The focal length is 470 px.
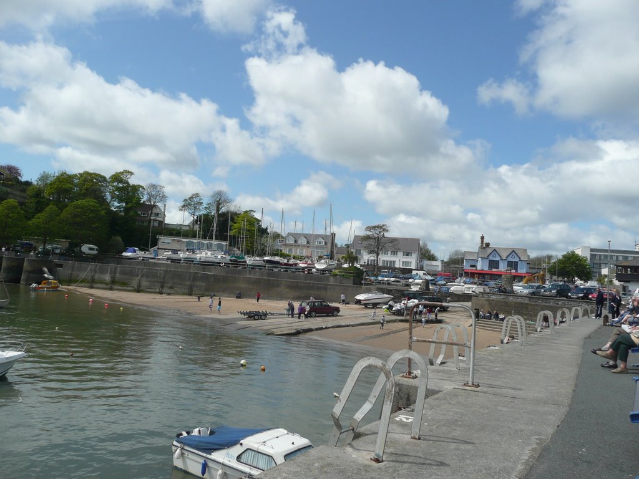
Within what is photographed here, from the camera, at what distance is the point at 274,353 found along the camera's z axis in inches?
988

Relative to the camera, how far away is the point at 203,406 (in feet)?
47.9

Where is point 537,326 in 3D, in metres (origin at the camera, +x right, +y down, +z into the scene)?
(9.68, 3.86, 21.08)

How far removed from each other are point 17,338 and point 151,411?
14.9 m

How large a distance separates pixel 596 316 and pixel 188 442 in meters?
30.4

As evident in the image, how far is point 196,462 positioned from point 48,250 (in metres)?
77.9

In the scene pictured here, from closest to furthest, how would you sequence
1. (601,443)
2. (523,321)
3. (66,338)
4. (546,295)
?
1. (601,443)
2. (523,321)
3. (66,338)
4. (546,295)

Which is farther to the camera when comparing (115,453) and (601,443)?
(115,453)

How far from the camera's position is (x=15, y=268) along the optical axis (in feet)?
208

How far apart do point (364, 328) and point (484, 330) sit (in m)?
9.96

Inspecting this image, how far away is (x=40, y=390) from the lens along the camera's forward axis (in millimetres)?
15461

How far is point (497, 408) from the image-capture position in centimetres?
715

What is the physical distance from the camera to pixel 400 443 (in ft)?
17.4

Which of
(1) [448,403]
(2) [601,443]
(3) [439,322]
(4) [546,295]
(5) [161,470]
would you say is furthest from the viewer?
(4) [546,295]

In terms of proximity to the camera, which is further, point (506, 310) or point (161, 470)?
point (506, 310)

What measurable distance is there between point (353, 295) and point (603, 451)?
2039 inches

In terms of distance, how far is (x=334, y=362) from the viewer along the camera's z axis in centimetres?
2352

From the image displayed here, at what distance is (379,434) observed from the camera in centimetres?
473

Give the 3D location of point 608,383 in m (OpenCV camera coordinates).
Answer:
(5.74, 2.87, 9.42)

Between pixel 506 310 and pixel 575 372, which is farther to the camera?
pixel 506 310

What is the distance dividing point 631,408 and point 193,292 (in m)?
55.7

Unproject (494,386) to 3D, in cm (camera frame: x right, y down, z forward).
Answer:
(323, 271, 877)

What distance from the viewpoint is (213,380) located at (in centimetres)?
1816
